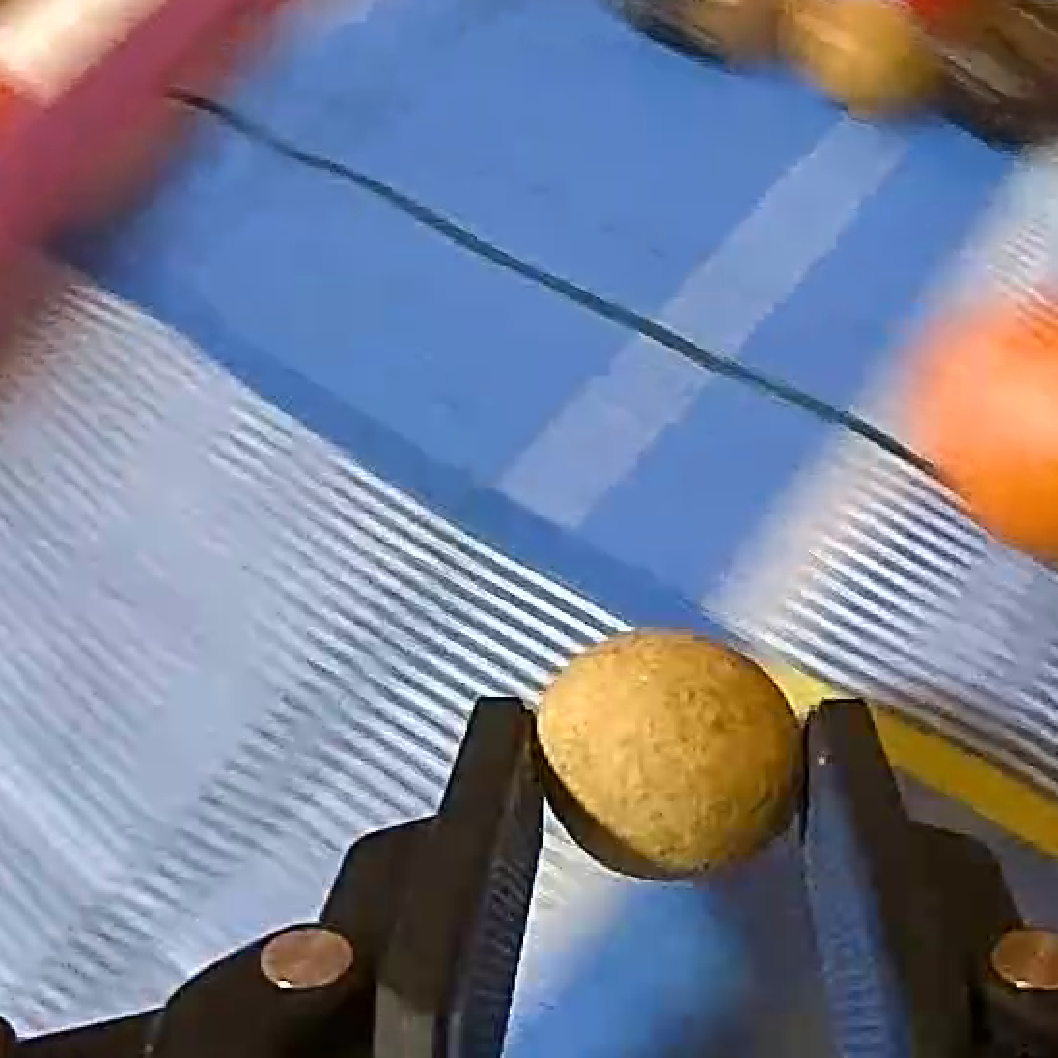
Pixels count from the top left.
### What's the tan round fruit near (670, 753)'s width? Give it in mm.
24 mm

